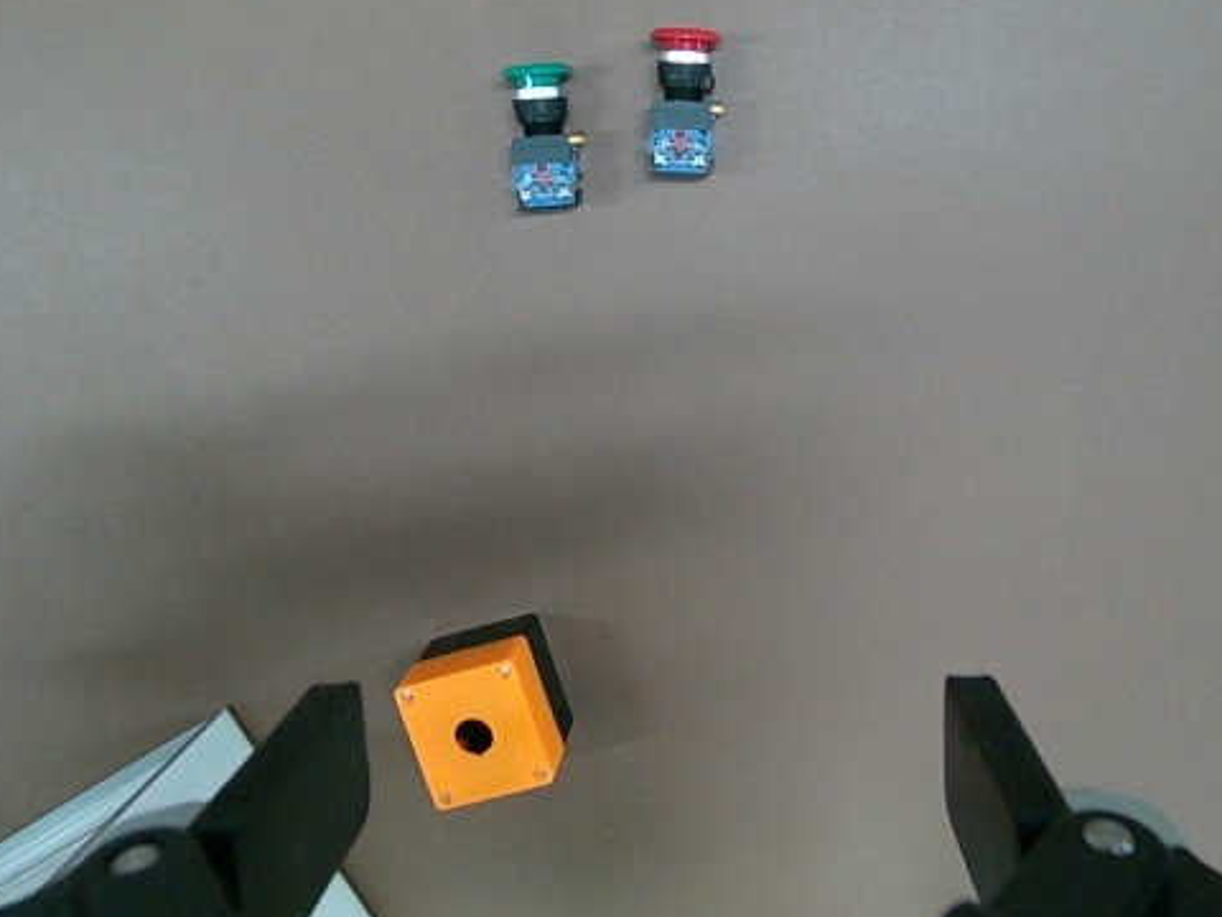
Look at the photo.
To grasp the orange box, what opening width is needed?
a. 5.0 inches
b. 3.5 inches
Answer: b. 3.5 inches
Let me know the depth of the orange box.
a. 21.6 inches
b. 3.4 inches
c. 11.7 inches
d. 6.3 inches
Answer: a. 21.6 inches
